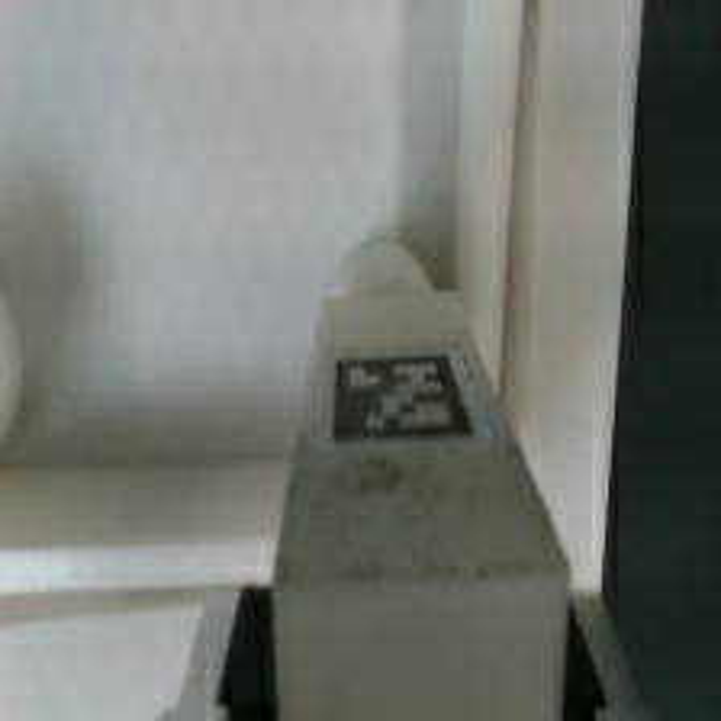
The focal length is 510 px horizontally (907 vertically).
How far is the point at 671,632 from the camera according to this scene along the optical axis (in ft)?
0.532

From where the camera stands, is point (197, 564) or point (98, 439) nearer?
point (197, 564)

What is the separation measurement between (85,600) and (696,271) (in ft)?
0.551

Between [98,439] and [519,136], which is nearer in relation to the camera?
[519,136]

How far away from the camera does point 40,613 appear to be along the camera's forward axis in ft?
0.411

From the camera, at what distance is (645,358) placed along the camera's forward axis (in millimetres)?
145

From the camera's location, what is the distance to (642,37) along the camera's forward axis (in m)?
0.130

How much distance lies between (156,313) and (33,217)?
32 millimetres

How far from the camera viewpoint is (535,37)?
0.103 metres

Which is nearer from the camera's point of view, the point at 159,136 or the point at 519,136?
the point at 519,136

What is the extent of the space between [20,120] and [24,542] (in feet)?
0.190

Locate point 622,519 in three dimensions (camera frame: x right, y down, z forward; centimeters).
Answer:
(7.8, 2.8, 15.4)

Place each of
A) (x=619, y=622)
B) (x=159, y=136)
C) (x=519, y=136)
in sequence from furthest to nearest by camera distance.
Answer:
(x=619, y=622), (x=159, y=136), (x=519, y=136)

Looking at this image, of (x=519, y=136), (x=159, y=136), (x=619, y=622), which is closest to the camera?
(x=519, y=136)

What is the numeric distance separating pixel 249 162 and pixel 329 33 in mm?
27

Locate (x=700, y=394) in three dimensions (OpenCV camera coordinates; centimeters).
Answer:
(9.7, 0.6, 14.8)

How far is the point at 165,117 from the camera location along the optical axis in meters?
0.126

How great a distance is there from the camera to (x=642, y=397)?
0.484 feet

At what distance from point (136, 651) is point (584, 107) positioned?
4.94 inches

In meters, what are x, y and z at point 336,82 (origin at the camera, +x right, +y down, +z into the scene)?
(-0.007, -0.038, 0.126)

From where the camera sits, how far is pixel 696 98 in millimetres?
133

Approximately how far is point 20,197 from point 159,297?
3.6cm

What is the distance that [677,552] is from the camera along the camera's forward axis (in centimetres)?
15.7
